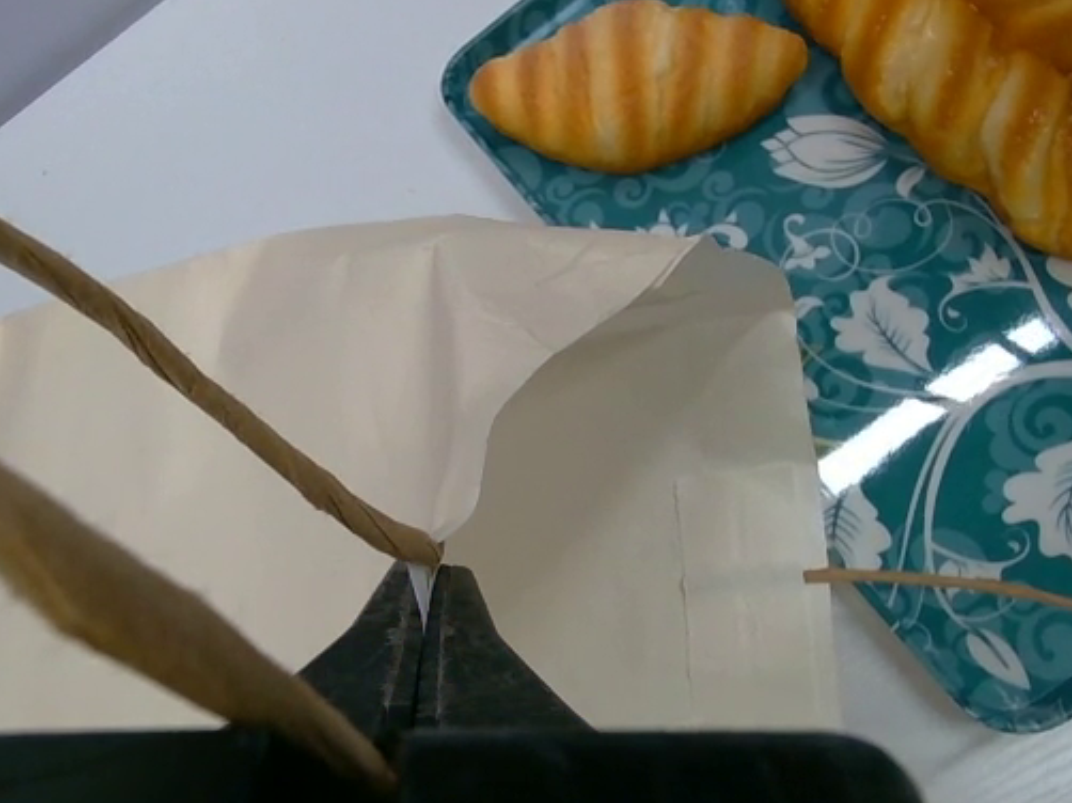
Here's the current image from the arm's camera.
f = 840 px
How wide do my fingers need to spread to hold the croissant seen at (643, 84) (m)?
Best guess: 0.069 m.

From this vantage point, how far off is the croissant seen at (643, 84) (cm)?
33.9 cm from the camera.

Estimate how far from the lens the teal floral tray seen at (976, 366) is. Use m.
The camera is 0.322 m from the teal floral tray seen at (976, 366).

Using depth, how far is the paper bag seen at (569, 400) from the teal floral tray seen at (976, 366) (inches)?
About 6.2 in, straight-line.

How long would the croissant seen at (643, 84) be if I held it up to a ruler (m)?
I make the croissant seen at (643, 84) about 0.111 m.

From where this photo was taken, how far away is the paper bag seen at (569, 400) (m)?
0.339 m from the camera.

